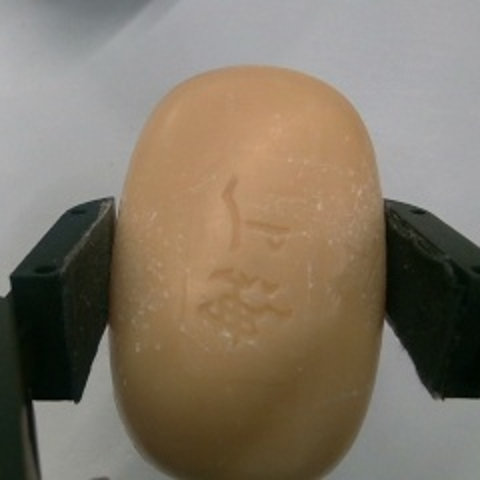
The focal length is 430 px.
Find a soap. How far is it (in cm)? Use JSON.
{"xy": [247, 275], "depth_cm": 8.2}
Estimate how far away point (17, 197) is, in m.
0.191
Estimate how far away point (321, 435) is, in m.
0.083
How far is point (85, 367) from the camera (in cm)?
8.4
